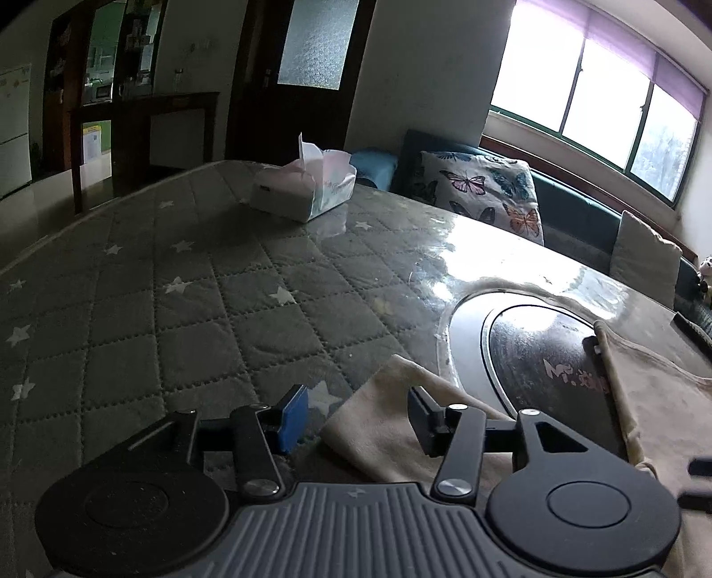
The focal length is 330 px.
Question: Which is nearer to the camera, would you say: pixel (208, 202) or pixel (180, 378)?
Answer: Pixel (180, 378)

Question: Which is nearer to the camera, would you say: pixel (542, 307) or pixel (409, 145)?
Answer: Pixel (542, 307)

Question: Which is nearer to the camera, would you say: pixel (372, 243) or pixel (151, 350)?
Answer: Pixel (151, 350)

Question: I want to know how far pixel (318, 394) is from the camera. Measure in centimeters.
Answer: 19.3 centimetres

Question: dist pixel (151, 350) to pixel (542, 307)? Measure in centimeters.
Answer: 38.7 centimetres

